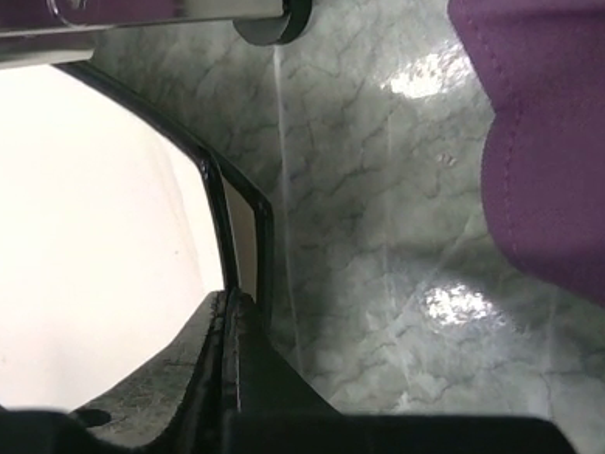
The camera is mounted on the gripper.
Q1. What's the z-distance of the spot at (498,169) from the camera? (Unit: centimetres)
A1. 11.8 cm

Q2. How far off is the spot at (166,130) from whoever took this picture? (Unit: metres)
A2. 0.171 m

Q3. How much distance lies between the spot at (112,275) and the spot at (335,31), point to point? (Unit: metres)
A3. 0.131 m

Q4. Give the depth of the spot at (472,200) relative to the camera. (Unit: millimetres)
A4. 136 mm

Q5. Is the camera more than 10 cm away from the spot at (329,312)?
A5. Yes

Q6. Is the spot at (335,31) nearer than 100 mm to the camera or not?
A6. No

